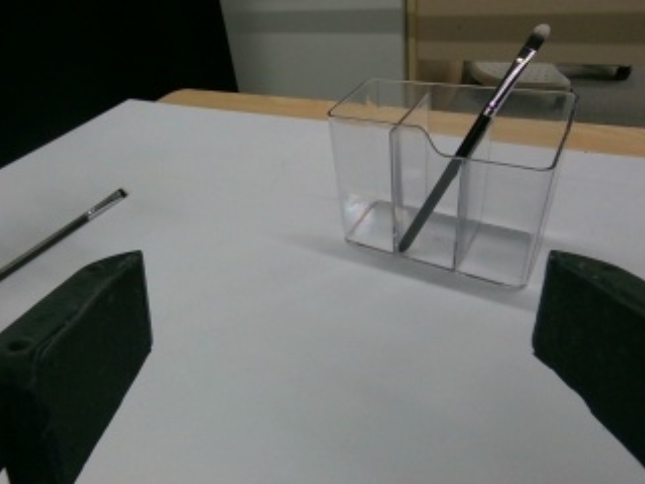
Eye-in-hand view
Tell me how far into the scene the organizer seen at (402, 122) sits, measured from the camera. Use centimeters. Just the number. 25.8
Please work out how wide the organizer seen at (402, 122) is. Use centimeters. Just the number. 12.6
